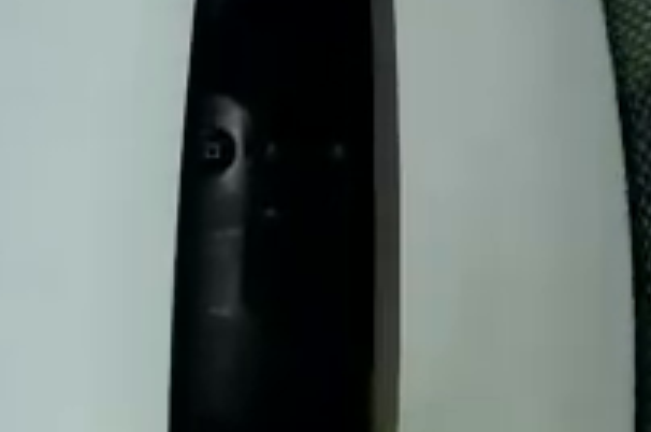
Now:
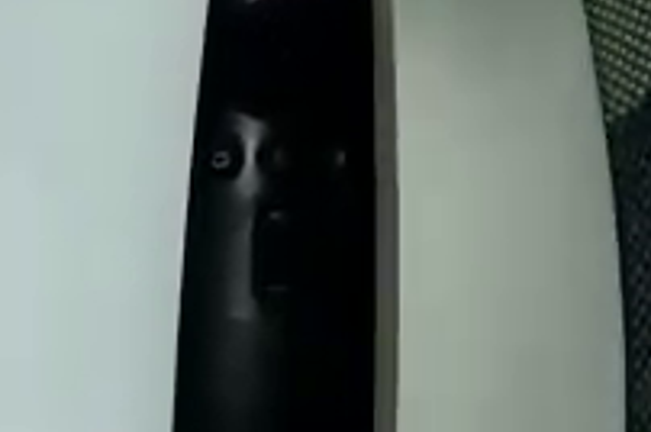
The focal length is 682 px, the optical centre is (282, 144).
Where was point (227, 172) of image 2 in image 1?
[218, 164]
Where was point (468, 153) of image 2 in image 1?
[473, 130]
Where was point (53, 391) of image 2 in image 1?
[57, 388]
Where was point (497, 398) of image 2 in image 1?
[502, 390]
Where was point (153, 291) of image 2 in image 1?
[150, 286]
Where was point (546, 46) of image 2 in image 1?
[557, 10]
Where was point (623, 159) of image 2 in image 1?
[642, 129]
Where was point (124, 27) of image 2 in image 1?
[113, 13]
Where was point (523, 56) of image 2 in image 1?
[532, 22]
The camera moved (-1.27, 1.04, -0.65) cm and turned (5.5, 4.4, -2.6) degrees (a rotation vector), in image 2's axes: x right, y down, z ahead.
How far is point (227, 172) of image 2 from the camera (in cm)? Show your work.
In image 1: (218, 164)
Lens distortion: small
Without the rotation = (218, 164) rotated by (-5.5, -4.4, 2.6) degrees = (162, 226)
Disparity in x = 162 - 227 = -65 px
Pixels from centre = 162 - 282 = -120 px
Depth = (focal length × move right - pixels from centre × move ahead) / disparity = (682 × (-1.27) - (-120) × (-0.65)) / (-65) = (-866.14 - 78) / (-65) = -944.14 / (-65) = 14.5 cm
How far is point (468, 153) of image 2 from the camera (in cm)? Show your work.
In image 1: (473, 130)
Lens distortion: small
Without the rotation = (473, 130) rotated by (-5.5, -4.4, 2.6) degrees = (417, 203)
Disparity in x = 417 - 468 = -51 px
Pixels from centre = 417 - 282 = 135 px
Depth = (focal length × move right - pixels from centre × move ahead) / disparity = (682 × (-1.27) - 135 × (-0.65)) / (-51) = (-866.14 - (-87.75)) / (-51) = -778.39 / (-51) = 15.3 cm
